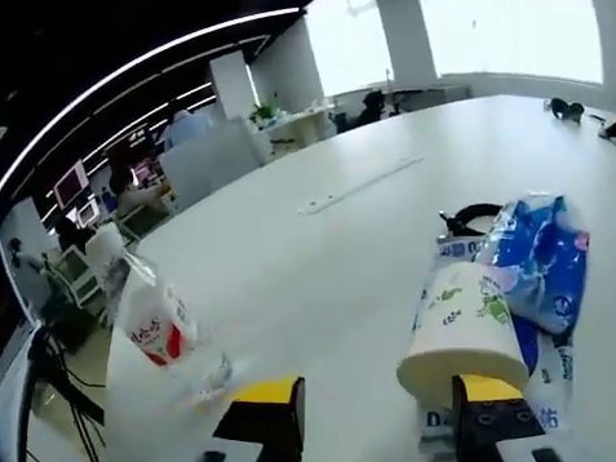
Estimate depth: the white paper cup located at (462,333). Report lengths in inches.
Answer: 4.3 inches
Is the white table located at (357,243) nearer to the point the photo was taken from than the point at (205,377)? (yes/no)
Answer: no
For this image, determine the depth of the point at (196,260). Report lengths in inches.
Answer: 19.8 inches
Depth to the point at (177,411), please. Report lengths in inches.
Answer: 8.5 inches
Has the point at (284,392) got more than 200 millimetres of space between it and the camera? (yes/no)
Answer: no
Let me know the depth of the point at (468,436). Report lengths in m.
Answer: 0.055 metres
